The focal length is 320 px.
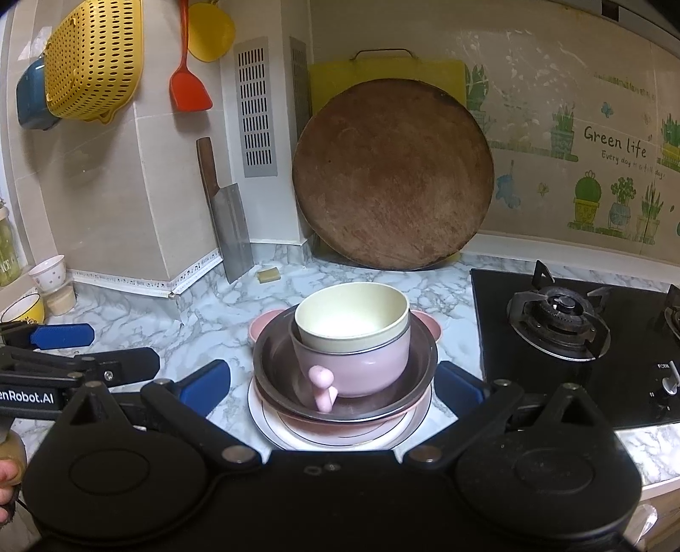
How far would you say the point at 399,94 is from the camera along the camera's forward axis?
1.494ft

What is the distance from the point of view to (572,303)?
0.41 metres

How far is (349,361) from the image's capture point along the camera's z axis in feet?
0.88

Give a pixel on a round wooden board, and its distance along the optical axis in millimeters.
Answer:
(393, 174), 540 millimeters

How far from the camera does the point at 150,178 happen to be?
420 millimetres

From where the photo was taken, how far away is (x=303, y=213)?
65.4 cm

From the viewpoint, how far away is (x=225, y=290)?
0.61m

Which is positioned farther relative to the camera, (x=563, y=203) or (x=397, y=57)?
(x=563, y=203)

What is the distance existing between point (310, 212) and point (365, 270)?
163 mm

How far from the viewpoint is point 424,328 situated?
1.125 ft

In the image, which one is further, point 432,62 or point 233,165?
point 233,165

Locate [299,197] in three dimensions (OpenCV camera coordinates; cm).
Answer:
(-6.7, -18.1, 60.4)

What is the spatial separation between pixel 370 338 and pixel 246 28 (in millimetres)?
631

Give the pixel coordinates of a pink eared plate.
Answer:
(262,326)

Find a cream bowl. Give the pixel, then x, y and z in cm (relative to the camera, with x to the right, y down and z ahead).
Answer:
(352,314), at (2.1, 2.9, 35.4)

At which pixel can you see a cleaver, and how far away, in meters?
(230, 217), 0.612 meters

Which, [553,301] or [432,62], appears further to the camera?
[432,62]

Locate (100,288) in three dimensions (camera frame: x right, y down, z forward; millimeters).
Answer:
(-517, 0, 565)

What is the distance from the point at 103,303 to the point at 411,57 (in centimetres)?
85.2

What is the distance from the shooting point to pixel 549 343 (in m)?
0.39

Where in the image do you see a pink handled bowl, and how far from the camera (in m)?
[361,365], 0.270 m

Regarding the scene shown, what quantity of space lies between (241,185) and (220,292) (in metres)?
0.23

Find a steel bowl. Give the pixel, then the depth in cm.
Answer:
(272, 361), 32.2 cm
